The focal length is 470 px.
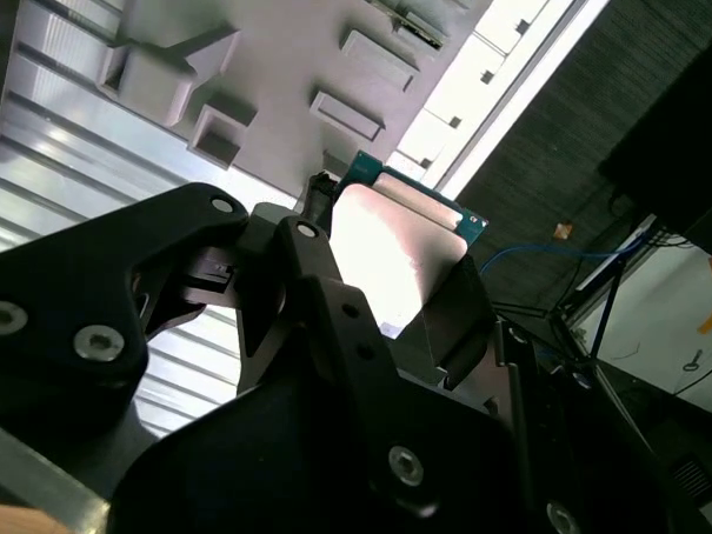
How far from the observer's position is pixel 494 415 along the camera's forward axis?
0.305 feet

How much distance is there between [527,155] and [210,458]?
132.3cm

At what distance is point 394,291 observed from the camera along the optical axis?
0.499ft

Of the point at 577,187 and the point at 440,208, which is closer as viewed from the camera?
the point at 440,208

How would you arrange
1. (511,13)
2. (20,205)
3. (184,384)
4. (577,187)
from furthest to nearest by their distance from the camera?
(577,187) → (184,384) → (20,205) → (511,13)

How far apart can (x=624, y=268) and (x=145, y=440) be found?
1452 mm

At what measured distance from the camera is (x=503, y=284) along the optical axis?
1473 millimetres

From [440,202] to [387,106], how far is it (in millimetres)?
224

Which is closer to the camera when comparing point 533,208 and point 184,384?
point 184,384

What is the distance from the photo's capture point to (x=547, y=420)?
8.9 cm

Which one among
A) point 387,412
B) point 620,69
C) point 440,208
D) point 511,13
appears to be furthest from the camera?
point 620,69

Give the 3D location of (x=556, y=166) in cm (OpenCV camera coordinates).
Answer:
(54.2, -27.3, 126.8)

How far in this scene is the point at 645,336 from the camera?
1409 millimetres

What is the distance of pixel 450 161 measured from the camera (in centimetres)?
38.8

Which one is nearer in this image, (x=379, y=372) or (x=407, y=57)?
(x=379, y=372)

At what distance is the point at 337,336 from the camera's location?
0.079m

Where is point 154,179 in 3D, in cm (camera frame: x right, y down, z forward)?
(-17.1, -7.5, 39.2)

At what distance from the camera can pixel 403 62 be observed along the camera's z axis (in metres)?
0.331

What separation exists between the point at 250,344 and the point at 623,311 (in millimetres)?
1484

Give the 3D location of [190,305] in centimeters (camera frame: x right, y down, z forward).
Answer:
(-3.8, 0.9, 10.7)

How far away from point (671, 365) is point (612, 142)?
0.760 metres

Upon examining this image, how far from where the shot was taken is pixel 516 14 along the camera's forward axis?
1.086 feet

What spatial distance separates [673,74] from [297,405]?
1.413 m
